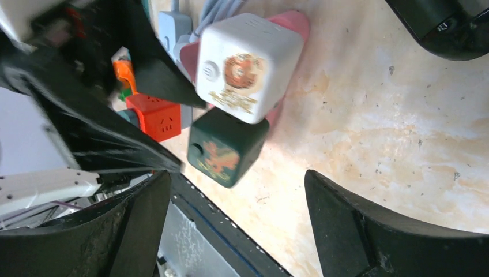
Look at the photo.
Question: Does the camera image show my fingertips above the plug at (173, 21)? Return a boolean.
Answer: False.

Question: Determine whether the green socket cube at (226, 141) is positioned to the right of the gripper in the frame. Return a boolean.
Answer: False

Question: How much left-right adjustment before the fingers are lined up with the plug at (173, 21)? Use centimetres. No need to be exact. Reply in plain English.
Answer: The arm's lateral step to align the jaws with the plug at (173, 21) is 8 cm left.

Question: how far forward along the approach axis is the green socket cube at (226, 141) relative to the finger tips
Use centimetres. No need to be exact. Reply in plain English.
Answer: In the pointing direction, the distance still to close between the jaws and the green socket cube at (226, 141) is 5 cm.

